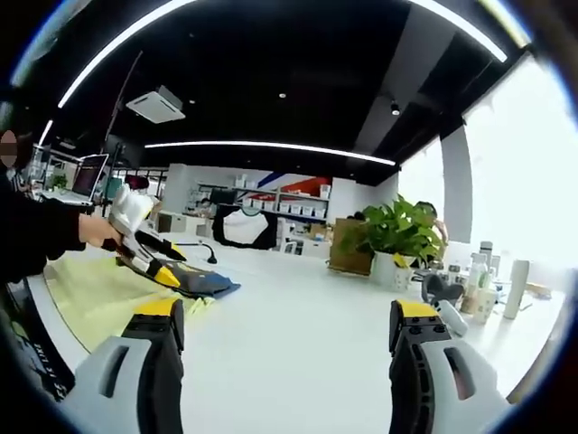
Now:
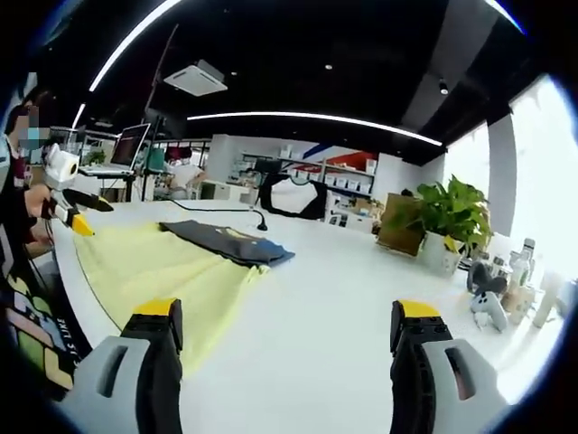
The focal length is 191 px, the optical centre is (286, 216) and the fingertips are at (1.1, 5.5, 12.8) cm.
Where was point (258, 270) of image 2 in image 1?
[203, 302]
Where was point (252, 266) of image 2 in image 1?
[198, 298]
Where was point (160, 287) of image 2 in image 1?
[119, 317]
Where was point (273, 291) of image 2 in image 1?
[219, 321]
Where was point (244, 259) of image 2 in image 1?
[191, 292]
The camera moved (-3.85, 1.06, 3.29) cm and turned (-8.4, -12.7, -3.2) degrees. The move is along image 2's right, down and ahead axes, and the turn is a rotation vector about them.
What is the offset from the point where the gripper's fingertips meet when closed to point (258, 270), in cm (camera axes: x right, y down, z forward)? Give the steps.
Match in image 1: (203, 302)
Lens distortion: too large to triangulate
Depth ≈ 32.2 cm
Right of the camera ≈ -4.9 cm
Down from the camera ≈ 9.5 cm
Offset = (right, down, depth) − fingertips = (-4.9, 9.5, 32.2) − (1.1, 5.5, 12.8) = (-6.0, 4.0, 19.4) cm
Between the fingers? no
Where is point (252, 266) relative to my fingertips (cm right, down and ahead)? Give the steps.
Match in image 1: (198, 298)
Lens distortion: too large to triangulate
Depth ≈ 34.0 cm
Right of the camera ≈ -6.3 cm
Down from the camera ≈ 9.2 cm
Offset = (right, down, depth) − fingertips = (-6.3, 9.2, 34.0) − (1.1, 5.5, 12.8) = (-7.4, 3.7, 21.2) cm
Between the fingers? no
